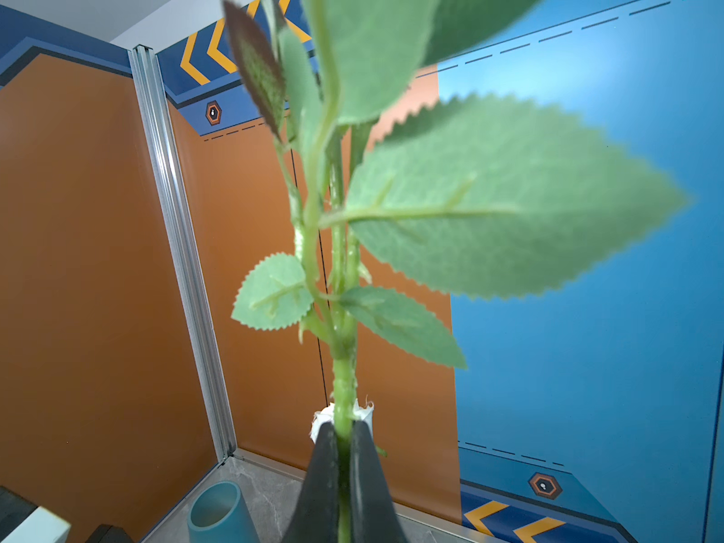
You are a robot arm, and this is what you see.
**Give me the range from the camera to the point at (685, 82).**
It's 0.357 meters away.

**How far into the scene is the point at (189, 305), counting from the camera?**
Around 0.737 meters.

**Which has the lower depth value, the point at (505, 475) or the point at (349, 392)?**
The point at (349, 392).

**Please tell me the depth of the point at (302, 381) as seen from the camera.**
0.701 meters.

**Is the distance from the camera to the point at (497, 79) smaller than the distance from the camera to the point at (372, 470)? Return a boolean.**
False

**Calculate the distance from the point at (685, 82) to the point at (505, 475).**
Looks like 0.581 meters.

